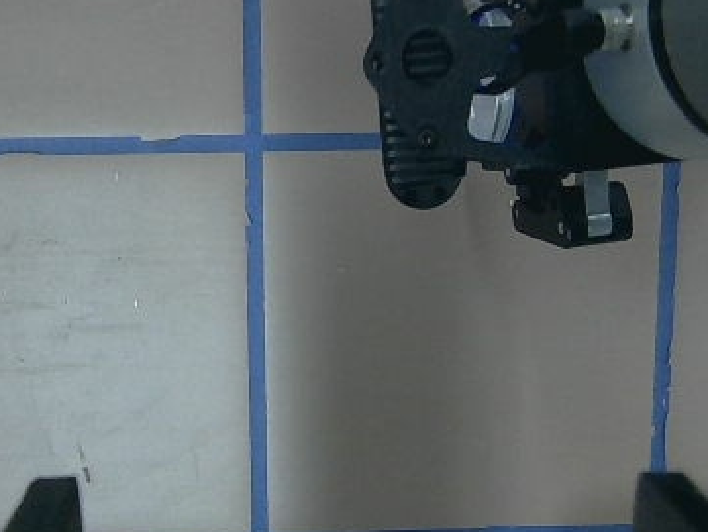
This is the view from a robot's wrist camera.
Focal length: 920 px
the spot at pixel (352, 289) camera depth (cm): 53.3
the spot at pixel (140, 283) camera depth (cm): 52.2
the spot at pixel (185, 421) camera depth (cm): 53.6
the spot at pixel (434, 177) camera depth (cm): 28.7
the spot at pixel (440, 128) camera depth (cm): 28.1
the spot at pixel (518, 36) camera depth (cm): 27.7
